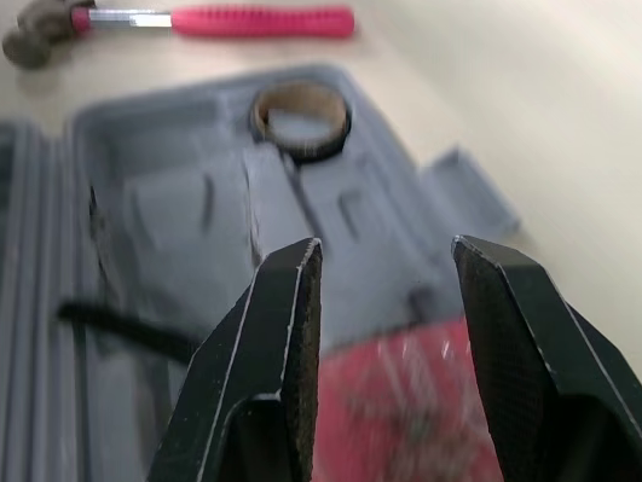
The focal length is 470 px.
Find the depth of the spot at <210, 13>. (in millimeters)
roughly 242 millimeters

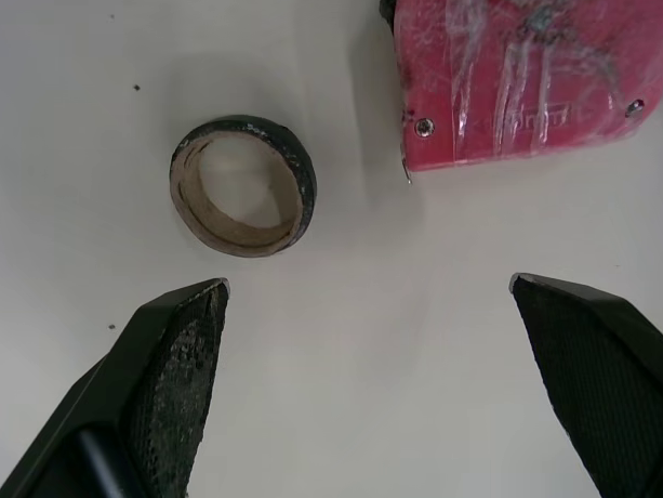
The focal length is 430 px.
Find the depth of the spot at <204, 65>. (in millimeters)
roughly 106 millimeters

